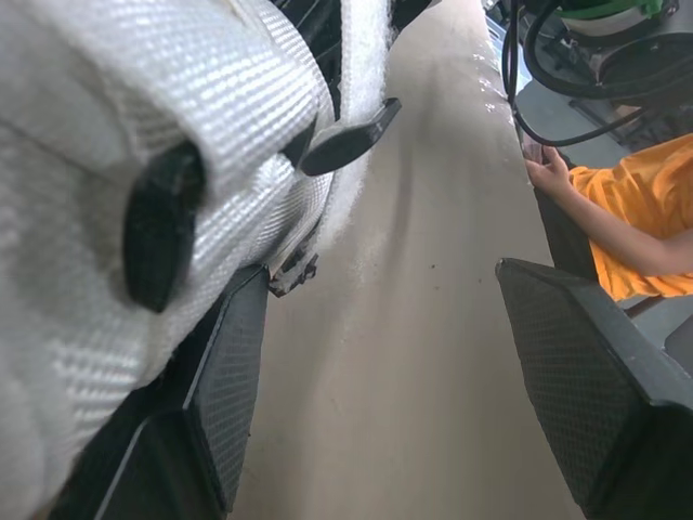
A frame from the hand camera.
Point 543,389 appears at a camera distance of 0.079 m.
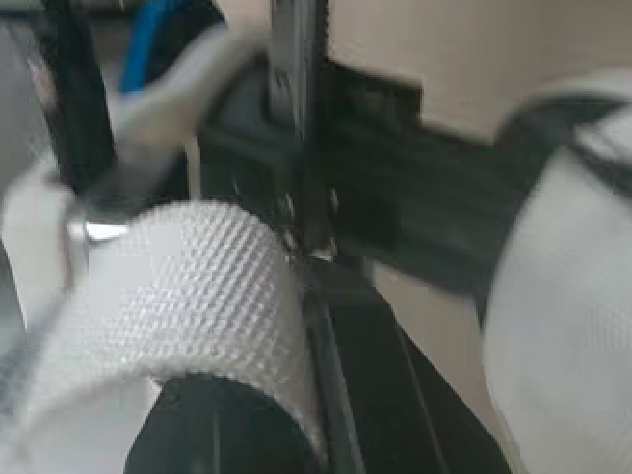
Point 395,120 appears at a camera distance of 0.181 m.
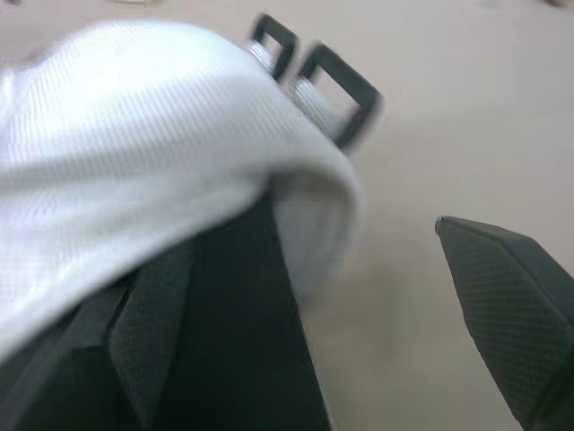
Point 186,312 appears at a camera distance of 0.075 m.
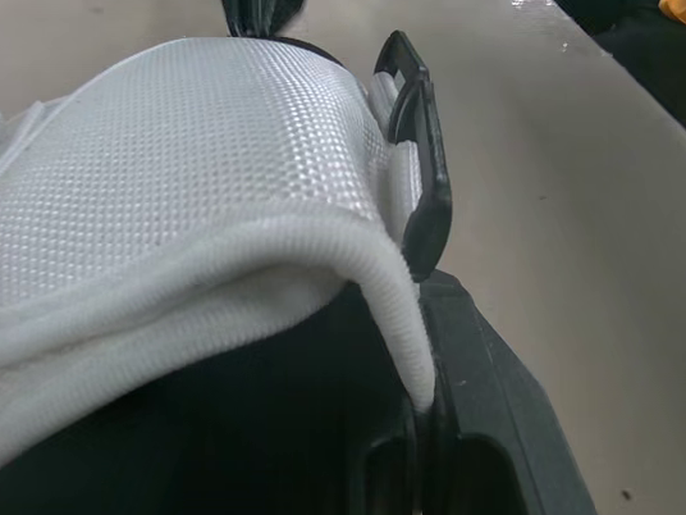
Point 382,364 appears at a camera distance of 0.063 m.
